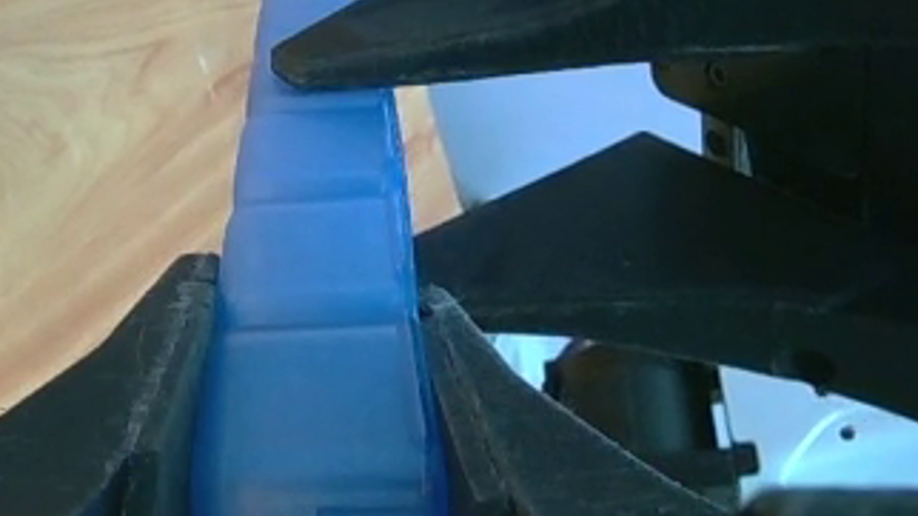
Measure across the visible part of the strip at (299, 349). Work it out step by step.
True size ≈ 2.1 cm
Opposite edges: (212, 349), (423, 349)
Apparent size = 423 - 212 = 211 px
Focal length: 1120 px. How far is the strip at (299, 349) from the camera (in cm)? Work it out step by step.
Distance = focal length · true size / apparent size = 1120 · 2.1 / 211 = 11.1 cm
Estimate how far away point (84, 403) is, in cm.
9.7
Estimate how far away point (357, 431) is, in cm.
10.3
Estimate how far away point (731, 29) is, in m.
0.151
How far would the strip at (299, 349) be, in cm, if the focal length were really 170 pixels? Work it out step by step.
Distance = focal length · true size / apparent size = 170 · 2.1 / 211 = 1.7 cm
